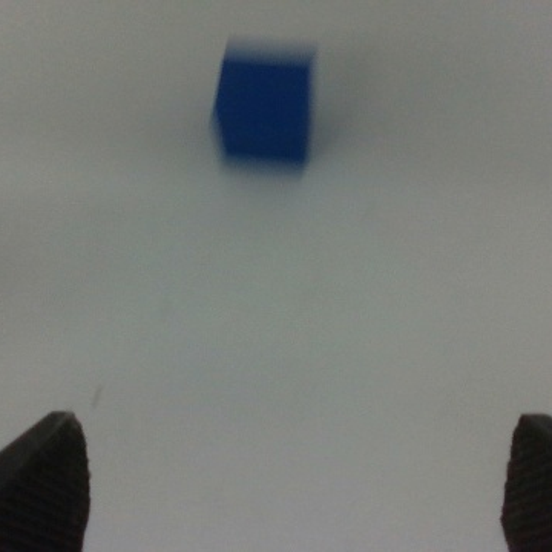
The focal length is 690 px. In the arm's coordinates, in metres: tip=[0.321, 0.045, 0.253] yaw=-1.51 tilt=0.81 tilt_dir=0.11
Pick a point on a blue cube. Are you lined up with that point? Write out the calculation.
Blue cube: at (266, 105)
Spot straight below the gripper: below the image
Error right in the image ~ -0.013 m
Error up in the image ~ 0.220 m
Image right, in the arm's axes = (cos(yaw), sin(yaw)) = (cos(-1.51), sin(-1.51)) = (0.061, -0.998)
Image up, in the arm's axes = (-sin(yaw), cos(yaw)) = (0.998, 0.061)
Move = error right * image right + error up * image up = -0.013 * (0.061, -0.998) + 0.220 * (0.998, 0.061) = (0.219, 0.026) m
Goal = tip + move = (0.321, 0.045) + (0.219, 0.026) = (0.540, 0.071) m
Distance to move = sqrt(0.219**2 + 0.026**2) = 0.221 m
Lined up (within 0.02 m)? 0.221 >= 0.02, so no
